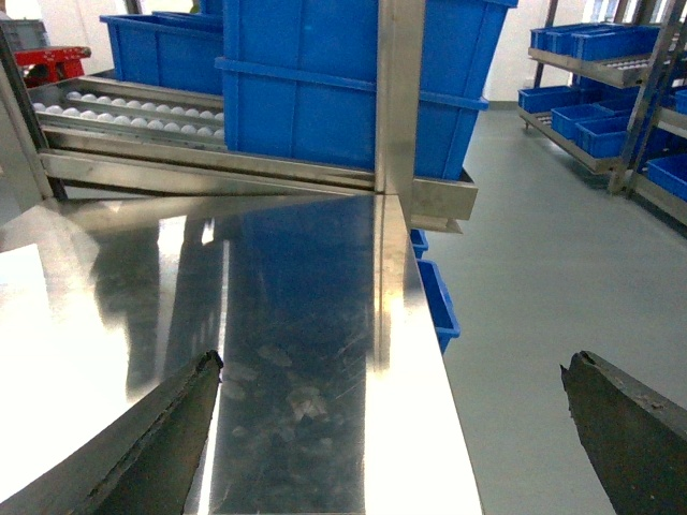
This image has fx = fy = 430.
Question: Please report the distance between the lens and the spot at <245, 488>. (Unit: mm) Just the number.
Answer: 288

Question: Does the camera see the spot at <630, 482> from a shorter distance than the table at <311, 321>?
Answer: yes

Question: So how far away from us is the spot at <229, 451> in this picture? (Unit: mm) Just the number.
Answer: 313

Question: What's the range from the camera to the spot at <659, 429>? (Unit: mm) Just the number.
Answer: 71

